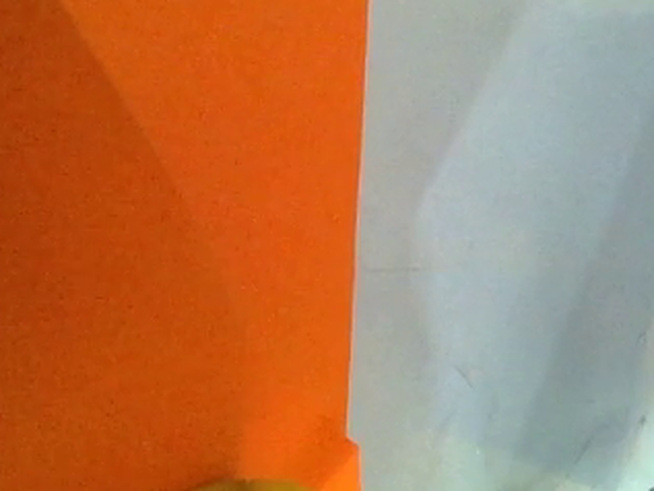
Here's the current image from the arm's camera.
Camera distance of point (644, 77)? 7.6 in
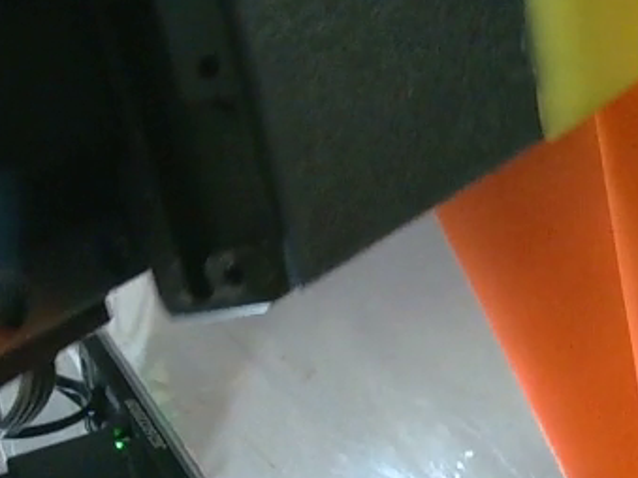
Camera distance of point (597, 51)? 3.0 in
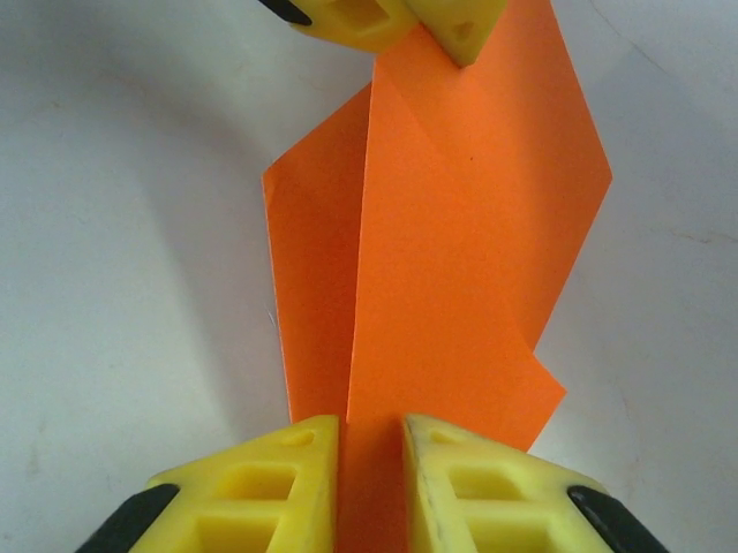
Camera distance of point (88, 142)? 4.8 in
